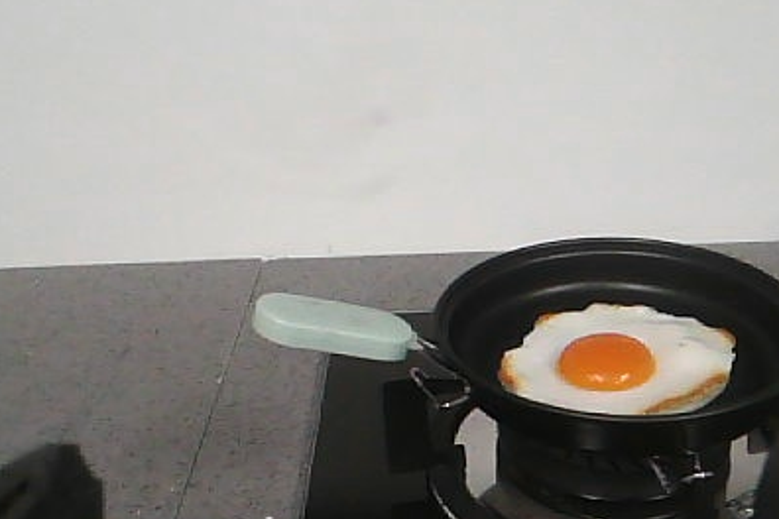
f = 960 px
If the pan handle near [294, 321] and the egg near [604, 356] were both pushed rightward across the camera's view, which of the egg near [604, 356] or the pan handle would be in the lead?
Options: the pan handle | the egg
the egg
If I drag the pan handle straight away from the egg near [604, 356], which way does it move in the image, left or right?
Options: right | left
left
